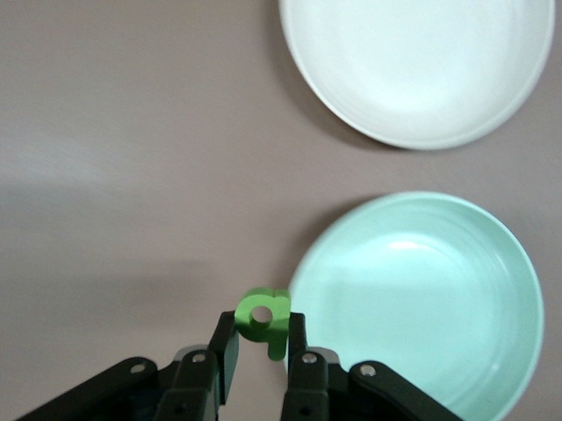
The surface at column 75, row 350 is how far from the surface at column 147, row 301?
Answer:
About 64 mm
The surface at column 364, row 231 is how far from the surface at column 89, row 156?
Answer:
About 209 mm
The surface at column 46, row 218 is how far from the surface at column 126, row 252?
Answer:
About 61 mm
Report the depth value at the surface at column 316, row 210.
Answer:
About 264 mm
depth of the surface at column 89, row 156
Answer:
About 246 mm
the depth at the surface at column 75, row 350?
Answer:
About 252 mm
